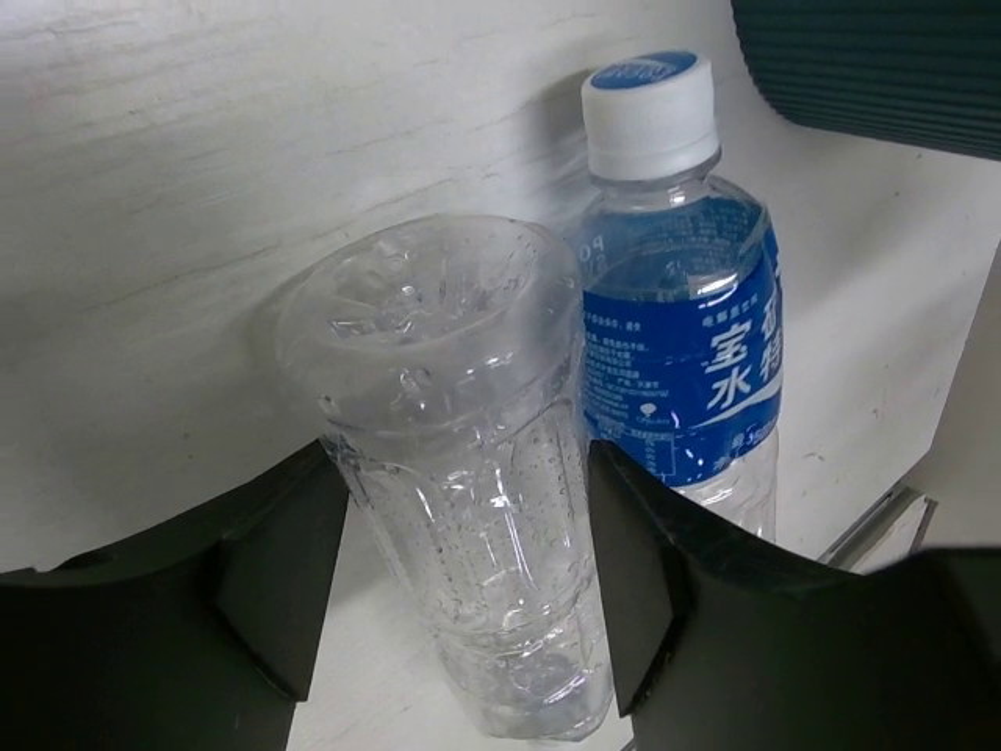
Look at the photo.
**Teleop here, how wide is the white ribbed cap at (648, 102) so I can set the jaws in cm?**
I'd say 2.9 cm.

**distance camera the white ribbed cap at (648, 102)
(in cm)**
13.3 cm or so.

